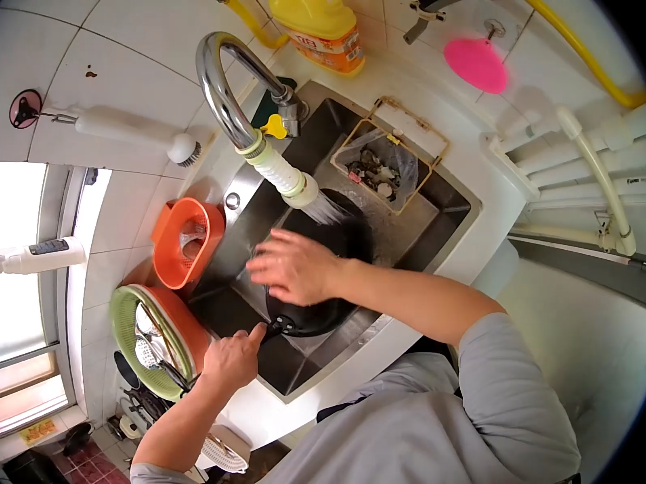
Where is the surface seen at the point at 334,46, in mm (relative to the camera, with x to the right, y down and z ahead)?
(28, -311, 307)

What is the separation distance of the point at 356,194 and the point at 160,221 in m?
0.49

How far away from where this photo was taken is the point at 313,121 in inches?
23.98

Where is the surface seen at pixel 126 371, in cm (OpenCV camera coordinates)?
(-62.8, 43.0, 54.0)

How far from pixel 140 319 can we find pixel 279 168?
20.52 inches

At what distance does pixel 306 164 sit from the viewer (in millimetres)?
717

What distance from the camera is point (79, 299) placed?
1.219ft

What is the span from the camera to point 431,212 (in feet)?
1.96

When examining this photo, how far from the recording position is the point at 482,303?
0.28 m

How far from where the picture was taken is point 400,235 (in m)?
0.63

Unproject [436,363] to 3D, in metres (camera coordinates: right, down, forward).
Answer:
(0.259, 0.269, 0.469)

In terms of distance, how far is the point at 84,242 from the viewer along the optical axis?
1.116 feet

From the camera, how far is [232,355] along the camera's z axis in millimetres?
332

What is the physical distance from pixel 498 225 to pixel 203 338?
709 millimetres

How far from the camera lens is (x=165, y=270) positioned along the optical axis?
0.52m

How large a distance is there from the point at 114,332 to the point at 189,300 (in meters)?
0.28
